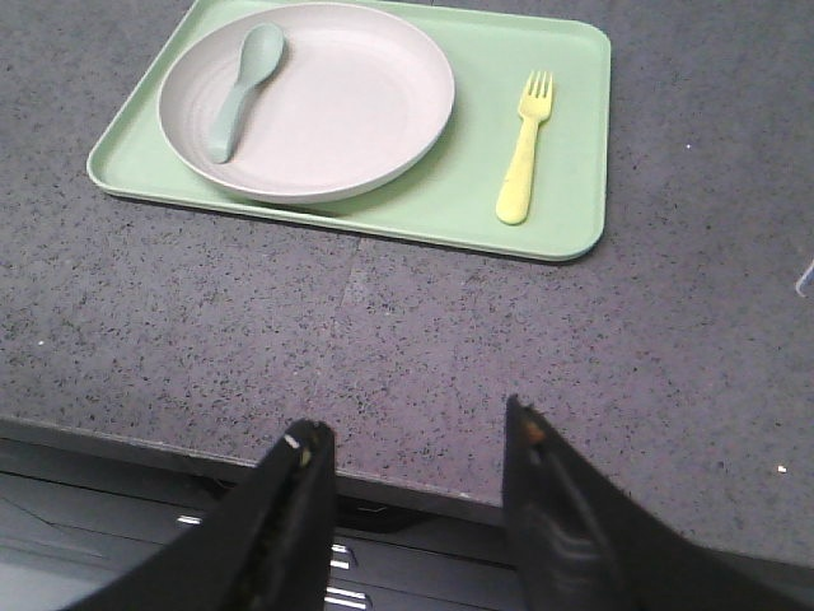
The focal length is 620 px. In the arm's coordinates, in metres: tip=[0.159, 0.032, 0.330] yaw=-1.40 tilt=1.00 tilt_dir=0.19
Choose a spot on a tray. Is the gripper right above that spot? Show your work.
Tray: pixel (441, 203)
Going straight down, the gripper lands: below the image
Offset right in the image: about 0.014 m
Offset up in the image: about 0.276 m
Image right, in the arm's axes = (cos(yaw), sin(yaw)) = (cos(-1.40), sin(-1.40)) = (0.170, -0.985)
Image up, in the arm's axes = (-sin(yaw), cos(yaw)) = (0.985, 0.170)
Move = offset right * image right + offset up * image up = 0.014 * (0.170, -0.985) + 0.276 * (0.985, 0.170) = (0.274, 0.033) m
Target = tip + move = (0.159, 0.032) + (0.274, 0.033) = (0.433, 0.065) m
Distance to move = sqrt(0.274^2 + 0.033^2) = 0.276 m
Lined up (within 0.02 m)? 0.276 >= 0.02, so no
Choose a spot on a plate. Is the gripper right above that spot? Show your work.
Plate: pixel (354, 105)
Going straight down, the gripper lands: below the image
Offset right in the image: about -0.053 m
Offset up in the image: about 0.383 m
Image right, in the arm's axes = (cos(yaw), sin(yaw)) = (cos(-1.40), sin(-1.40)) = (0.170, -0.985)
Image up, in the arm's axes = (-sin(yaw), cos(yaw)) = (0.985, 0.170)
Move = offset right * image right + offset up * image up = -0.053 * (0.170, -0.985) + 0.383 * (0.985, 0.170) = (0.368, 0.117) m
Target = tip + move = (0.159, 0.032) + (0.368, 0.117) = (0.527, 0.149) m
Distance to move = sqrt(0.368^2 + 0.117^2) = 0.386 m
Lined up (within 0.02 m)? 0.386 >= 0.02, so no
